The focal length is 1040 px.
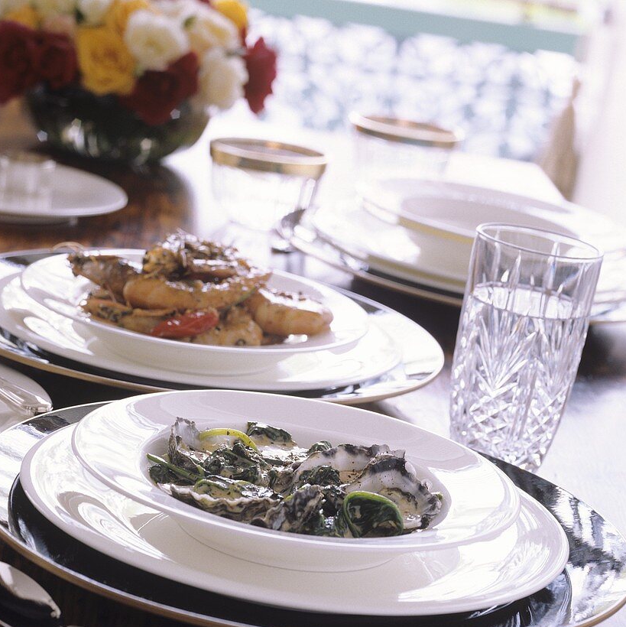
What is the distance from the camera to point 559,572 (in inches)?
21.9

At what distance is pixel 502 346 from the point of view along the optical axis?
833mm

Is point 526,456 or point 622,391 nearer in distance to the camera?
point 526,456

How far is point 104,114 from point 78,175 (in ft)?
0.55

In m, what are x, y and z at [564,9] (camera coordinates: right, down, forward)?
(1.28, -1.55, 5.26)

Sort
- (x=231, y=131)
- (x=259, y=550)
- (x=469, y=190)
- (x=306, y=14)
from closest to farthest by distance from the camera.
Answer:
(x=259, y=550) → (x=469, y=190) → (x=231, y=131) → (x=306, y=14)

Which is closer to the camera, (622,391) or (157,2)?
(622,391)

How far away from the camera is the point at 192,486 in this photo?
576mm

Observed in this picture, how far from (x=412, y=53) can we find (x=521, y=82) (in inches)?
21.2

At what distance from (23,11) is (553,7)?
4.05m

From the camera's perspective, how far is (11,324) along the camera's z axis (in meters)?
0.88

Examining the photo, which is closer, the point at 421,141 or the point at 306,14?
the point at 421,141

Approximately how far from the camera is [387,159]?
1.80m

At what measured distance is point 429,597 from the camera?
54 cm

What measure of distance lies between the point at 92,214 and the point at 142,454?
87 centimetres

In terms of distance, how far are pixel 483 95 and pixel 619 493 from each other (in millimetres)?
4306

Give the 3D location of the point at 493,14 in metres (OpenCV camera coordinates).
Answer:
(0.92, -1.52, 5.25)

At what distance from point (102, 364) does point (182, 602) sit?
1.12ft

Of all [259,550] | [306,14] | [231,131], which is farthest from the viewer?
[306,14]

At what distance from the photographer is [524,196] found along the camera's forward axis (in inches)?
58.3

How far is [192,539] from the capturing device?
1.86 feet

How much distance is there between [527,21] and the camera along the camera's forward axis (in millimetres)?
5211

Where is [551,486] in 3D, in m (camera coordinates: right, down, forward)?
(0.16, 0.12, 0.71)
